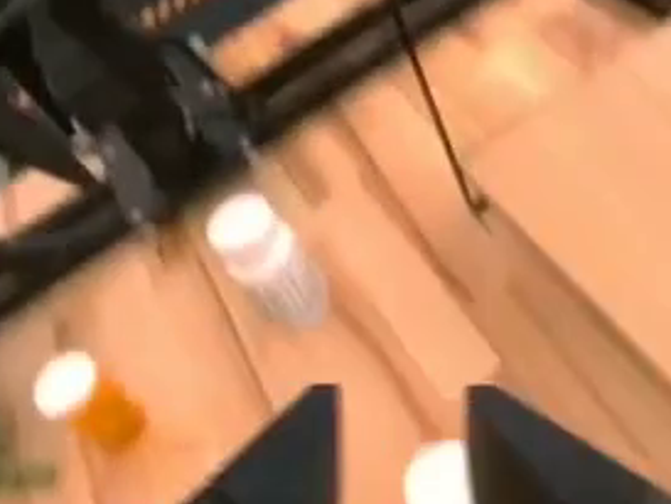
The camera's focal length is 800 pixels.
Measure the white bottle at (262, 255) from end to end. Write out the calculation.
Actual size: about 10.8 cm
Endpoints: (220, 204), (319, 323)
Size in the image = sqrt((319 - 220)^2 + (323 - 204)^2) = 155 px
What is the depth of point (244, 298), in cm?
59.7
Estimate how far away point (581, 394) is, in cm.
45.1
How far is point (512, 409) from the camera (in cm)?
9.7
